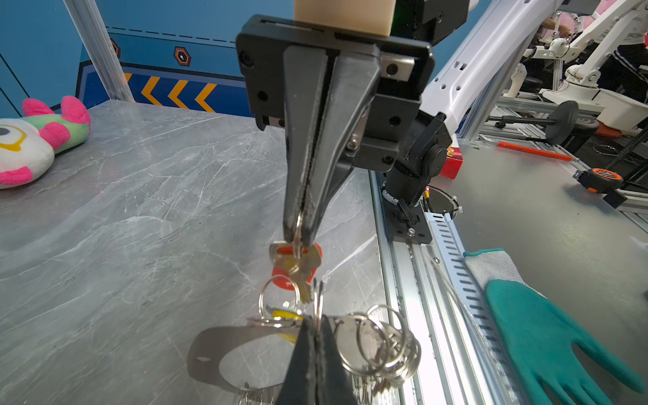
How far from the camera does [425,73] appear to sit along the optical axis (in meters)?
0.118

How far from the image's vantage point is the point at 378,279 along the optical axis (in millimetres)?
304

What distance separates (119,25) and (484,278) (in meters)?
0.940

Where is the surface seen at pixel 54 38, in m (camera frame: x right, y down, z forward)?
(-0.602, -0.344, 0.521)

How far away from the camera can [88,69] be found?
60.2 centimetres

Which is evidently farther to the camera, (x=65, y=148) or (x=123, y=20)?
(x=123, y=20)

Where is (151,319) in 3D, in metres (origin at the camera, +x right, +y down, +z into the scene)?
(-0.177, 0.122, 0.245)

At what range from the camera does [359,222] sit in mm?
374

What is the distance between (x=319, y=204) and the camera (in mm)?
86

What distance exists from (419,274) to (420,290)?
0.023m

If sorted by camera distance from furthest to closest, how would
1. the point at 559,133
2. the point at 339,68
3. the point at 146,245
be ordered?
the point at 559,133 > the point at 146,245 > the point at 339,68

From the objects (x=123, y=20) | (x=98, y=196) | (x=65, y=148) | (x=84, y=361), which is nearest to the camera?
(x=84, y=361)

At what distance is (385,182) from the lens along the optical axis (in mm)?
410

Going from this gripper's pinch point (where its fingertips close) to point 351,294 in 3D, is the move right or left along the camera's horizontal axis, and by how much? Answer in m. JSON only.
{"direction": "right", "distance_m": 0.045}

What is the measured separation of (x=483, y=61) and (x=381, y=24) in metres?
0.269

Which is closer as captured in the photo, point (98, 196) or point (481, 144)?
point (98, 196)

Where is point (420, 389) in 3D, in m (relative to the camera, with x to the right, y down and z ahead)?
(0.104, 0.177, 0.224)

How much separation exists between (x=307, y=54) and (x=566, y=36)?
49.12 inches

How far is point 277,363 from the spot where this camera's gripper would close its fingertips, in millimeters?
171

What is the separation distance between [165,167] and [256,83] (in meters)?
0.394

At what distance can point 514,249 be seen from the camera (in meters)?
0.363

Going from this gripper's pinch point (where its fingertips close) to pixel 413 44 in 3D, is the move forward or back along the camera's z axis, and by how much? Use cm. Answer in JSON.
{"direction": "forward", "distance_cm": 2.1}

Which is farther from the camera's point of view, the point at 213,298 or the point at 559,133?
the point at 559,133

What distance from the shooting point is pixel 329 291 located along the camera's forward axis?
285 millimetres

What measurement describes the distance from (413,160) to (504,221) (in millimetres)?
238

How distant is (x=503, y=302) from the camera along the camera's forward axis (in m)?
0.278

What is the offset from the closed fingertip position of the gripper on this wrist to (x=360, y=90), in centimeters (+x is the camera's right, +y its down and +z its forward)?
(2.0, -9.4, 0.4)
